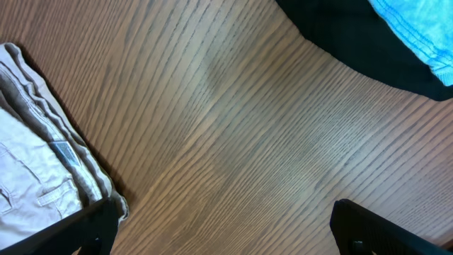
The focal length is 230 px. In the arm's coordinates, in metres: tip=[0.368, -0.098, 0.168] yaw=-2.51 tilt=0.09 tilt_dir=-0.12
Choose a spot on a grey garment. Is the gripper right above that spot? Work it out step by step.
Grey garment: at (33, 83)
Spot straight below the gripper: (235, 100)
Offset right in the image: about -0.245 m
Offset up in the image: about 0.016 m
Image right, in the arm's axes = (cos(yaw), sin(yaw)) = (cos(-2.51), sin(-2.51)) = (-0.807, -0.590)
Image up, in the arm's axes = (-sin(yaw), cos(yaw)) = (0.590, -0.807)
Move = offset right * image right + offset up * image up = -0.245 * (-0.807, -0.590) + 0.016 * (0.590, -0.807) = (0.207, 0.132) m
New position = tip + move = (0.368, -0.098) + (0.207, 0.132) = (0.575, 0.034) m
Distance to move = sqrt(0.207^2 + 0.132^2) = 0.246 m
Lined up (within 0.02 m)? 0.246 >= 0.02, so no
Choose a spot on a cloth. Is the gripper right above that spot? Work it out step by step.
Cloth: at (343, 25)
Spot straight below the gripper: (235, 100)
Offset right in the image: about 0.102 m
Offset up in the image: about 0.078 m
Image right, in the arm's axes = (cos(yaw), sin(yaw)) = (cos(-2.51), sin(-2.51)) = (-0.807, -0.590)
Image up, in the arm's axes = (-sin(yaw), cos(yaw)) = (0.590, -0.807)
Move = offset right * image right + offset up * image up = 0.102 * (-0.807, -0.590) + 0.078 * (0.590, -0.807) = (-0.036, -0.123) m
New position = tip + move = (0.368, -0.098) + (-0.036, -0.123) = (0.332, -0.221) m
Distance to move = sqrt((-0.036)^2 + (-0.123)^2) = 0.128 m
Lined up (within 0.02 m)? 0.128 >= 0.02, so no
